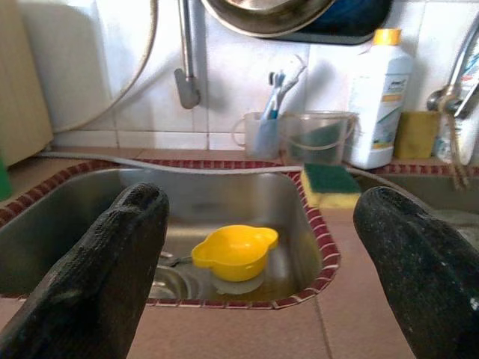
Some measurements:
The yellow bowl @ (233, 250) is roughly 0.117 metres across.
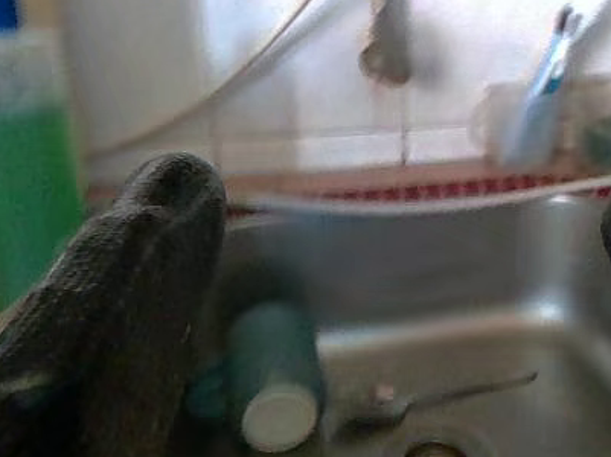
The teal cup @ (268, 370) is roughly 0.074 metres across.
